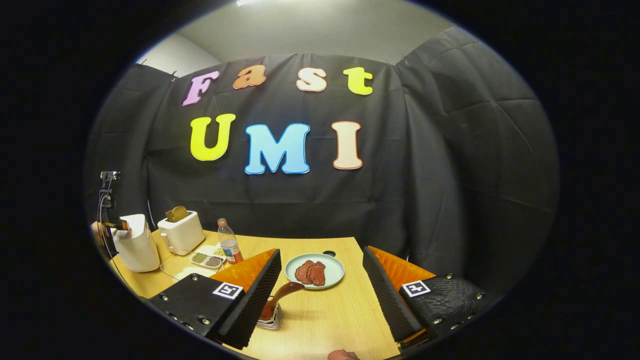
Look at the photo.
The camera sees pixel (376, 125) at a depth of 87.3 centimetres.
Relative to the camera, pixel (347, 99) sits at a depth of 86.5 centimetres.
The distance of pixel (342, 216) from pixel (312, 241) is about 25.5 centimetres.
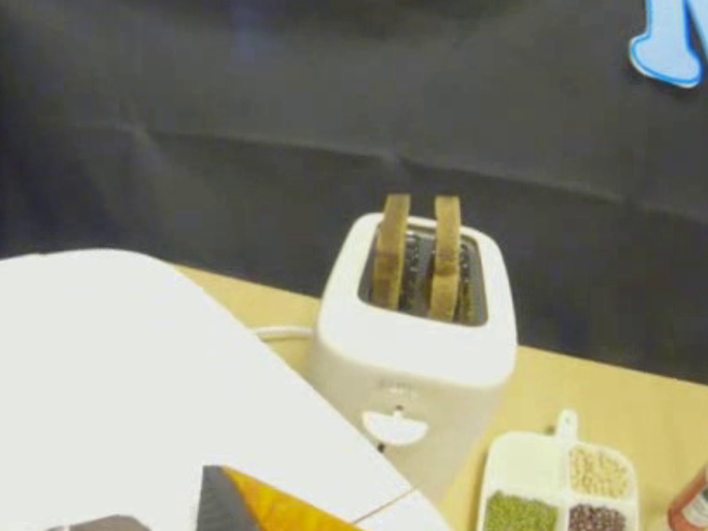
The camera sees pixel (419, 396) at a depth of 35.8 centimetres.
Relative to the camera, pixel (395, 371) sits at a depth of 35.6 centimetres.
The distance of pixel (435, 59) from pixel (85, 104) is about 48.9 centimetres.
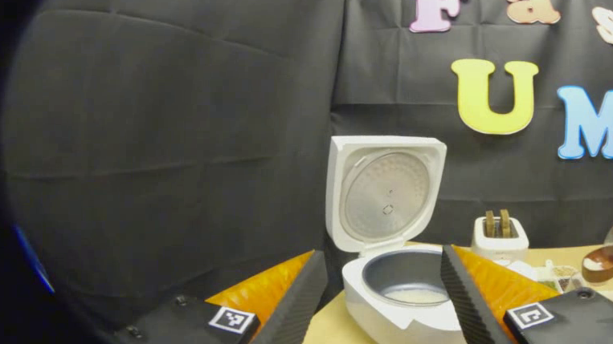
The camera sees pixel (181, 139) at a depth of 67.1 centimetres.
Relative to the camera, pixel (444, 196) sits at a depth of 86.9 centimetres.
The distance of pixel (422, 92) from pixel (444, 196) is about 48.1 centimetres.
